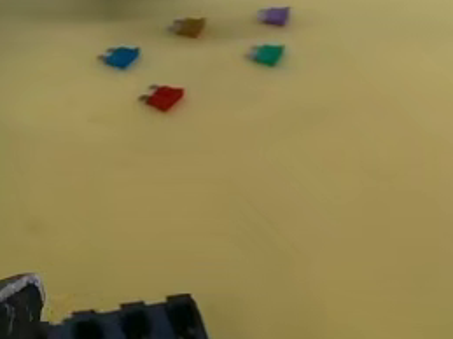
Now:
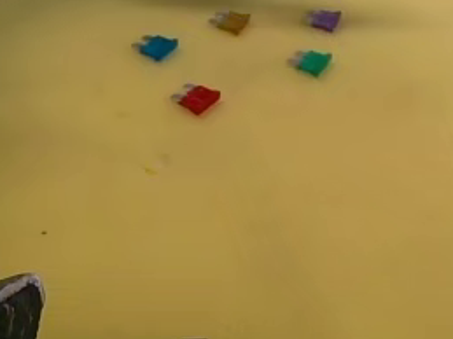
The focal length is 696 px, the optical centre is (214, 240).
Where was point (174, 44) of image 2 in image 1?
[136, 52]
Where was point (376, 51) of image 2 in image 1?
[326, 38]
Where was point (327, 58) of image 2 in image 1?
[281, 49]
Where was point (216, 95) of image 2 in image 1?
[180, 92]
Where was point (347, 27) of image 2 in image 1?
[296, 20]
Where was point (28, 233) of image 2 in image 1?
[18, 230]
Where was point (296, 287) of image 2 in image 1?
[271, 250]
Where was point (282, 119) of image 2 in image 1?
[243, 107]
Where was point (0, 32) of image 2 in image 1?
out of view
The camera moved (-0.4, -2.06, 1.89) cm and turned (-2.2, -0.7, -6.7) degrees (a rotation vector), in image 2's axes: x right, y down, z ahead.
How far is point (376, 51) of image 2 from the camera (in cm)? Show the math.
In image 1: (326, 38)
Lens distortion: small
Corrected for the turn = (326, 38) rotated by (2.2, 0.7, 6.7) degrees = (361, 23)
Disparity in y = 23 - 51 = -28 px
Pixels from centre = 23 - 240 = -217 px
Depth = (focal length * move down - pixels from centre * move ahead) / disparity = (696 * (-2.06) - (-217) * 1.89) / (-28) = (-1433.76 - (-410.13)) / (-28) = -1023.63 / (-28) = 36.6 cm
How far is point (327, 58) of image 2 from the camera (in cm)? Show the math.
In image 1: (281, 49)
Lens distortion: small
Corrected for the turn = (281, 49) rotated by (2.2, 0.7, 6.7) degrees = (314, 29)
Disparity in y = 29 - 58 = -29 px
Pixels from centre = 29 - 240 = -211 px
Depth = (focal length * move down - pixels from centre * move ahead) / disparity = (696 * (-2.06) - (-211) * 1.89) / (-29) = (-1433.76 - (-398.79)) / (-29) = -1034.97 / (-29) = 35.7 cm
